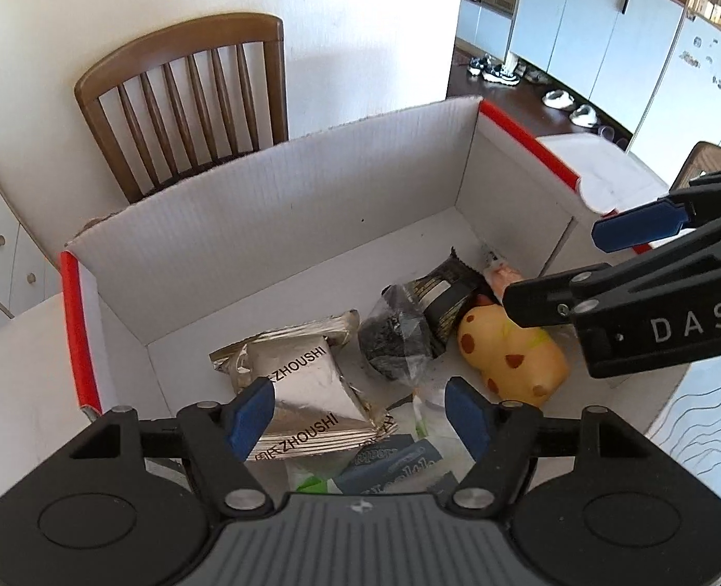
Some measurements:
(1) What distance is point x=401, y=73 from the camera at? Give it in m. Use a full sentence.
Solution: From the lens, point x=401, y=73 is about 0.990 meters away.
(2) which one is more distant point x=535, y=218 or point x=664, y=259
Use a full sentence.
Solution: Seen from the camera, of point x=535, y=218 and point x=664, y=259 the further one is point x=535, y=218.
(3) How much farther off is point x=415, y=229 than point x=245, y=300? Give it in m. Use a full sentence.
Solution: The difference in camera distance, point x=415, y=229 minus point x=245, y=300, is 0.041 meters.
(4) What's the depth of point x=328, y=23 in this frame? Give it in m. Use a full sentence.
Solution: The distance between the lens and point x=328, y=23 is 0.771 meters.
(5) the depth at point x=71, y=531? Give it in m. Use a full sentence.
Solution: The photo places point x=71, y=531 at a depth of 0.039 meters.
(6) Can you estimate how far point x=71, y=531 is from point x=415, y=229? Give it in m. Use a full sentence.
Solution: Between point x=415, y=229 and point x=71, y=531, the distance is 0.297 meters.
